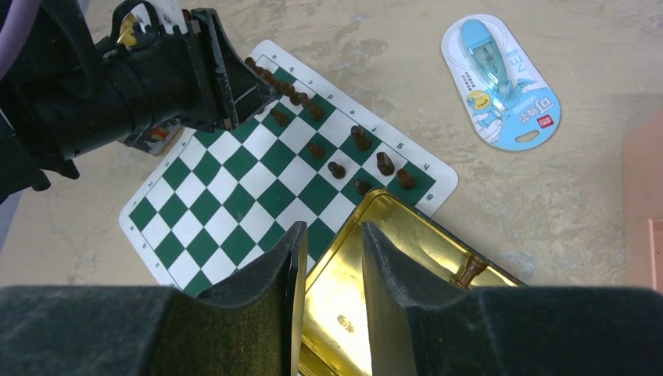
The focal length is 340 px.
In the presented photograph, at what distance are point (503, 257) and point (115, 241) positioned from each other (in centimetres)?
49.6

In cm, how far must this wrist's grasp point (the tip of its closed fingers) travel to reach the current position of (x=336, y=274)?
20.7

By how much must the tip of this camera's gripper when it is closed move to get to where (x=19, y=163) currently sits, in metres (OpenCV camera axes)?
(-0.185, -0.033, 0.048)

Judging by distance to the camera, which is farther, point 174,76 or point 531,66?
point 531,66

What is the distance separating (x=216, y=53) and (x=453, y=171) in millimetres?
247

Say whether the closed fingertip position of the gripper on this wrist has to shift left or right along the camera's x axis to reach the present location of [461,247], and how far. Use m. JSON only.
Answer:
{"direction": "right", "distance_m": 0.112}

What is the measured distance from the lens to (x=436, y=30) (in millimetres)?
392

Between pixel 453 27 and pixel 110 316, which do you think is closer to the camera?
pixel 110 316

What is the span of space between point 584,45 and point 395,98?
0.633 feet

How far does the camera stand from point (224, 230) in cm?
41.9

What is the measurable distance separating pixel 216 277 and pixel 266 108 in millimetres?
221

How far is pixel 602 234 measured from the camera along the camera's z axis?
0.964 feet

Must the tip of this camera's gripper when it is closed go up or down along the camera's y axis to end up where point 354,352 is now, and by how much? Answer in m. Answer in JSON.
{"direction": "down", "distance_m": 0.137}

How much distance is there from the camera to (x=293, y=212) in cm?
39.4

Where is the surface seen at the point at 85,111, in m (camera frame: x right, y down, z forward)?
(-0.165, -0.054, 0.220)

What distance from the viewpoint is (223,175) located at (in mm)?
439

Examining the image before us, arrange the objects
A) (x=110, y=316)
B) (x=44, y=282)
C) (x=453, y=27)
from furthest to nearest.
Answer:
(x=44, y=282) > (x=453, y=27) > (x=110, y=316)

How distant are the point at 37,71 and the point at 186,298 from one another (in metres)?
0.239

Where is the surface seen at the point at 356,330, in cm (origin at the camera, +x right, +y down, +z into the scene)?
(1.8, 13.3, 33.0)

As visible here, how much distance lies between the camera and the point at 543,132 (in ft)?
1.072

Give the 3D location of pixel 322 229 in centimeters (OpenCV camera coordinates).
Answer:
(-1.7, 3.9, 37.8)

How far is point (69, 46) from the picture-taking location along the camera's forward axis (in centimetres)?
20.1

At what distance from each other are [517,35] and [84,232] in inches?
24.71

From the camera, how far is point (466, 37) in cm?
35.7

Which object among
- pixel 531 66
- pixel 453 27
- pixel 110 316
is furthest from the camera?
pixel 453 27

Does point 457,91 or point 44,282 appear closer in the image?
point 457,91

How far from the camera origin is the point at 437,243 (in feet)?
1.028
